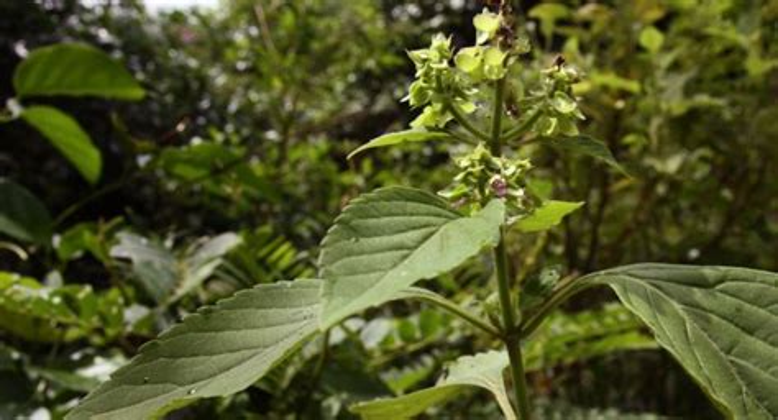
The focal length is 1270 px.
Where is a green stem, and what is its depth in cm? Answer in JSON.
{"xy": [553, 302], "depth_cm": 40.5}
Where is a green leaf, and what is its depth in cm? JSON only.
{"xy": [396, 246], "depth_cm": 34.1}
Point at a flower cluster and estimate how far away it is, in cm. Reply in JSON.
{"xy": [489, 181], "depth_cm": 37.2}
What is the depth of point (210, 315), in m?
0.39
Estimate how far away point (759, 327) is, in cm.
36.6
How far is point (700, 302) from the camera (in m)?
0.37
